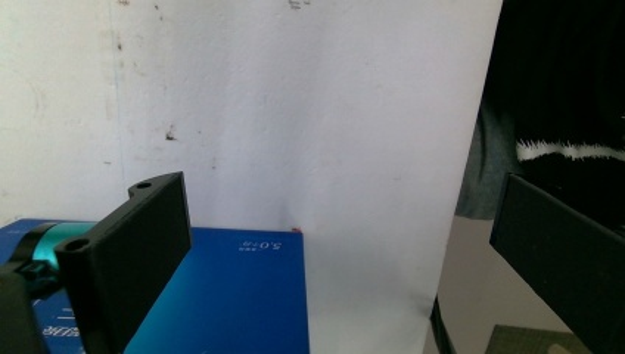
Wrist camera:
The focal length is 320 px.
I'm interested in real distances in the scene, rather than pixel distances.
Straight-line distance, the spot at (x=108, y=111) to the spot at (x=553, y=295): 299 millimeters.
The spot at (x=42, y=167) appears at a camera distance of 266 millimeters.
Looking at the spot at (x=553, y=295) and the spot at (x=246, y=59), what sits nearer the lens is the spot at (x=553, y=295).
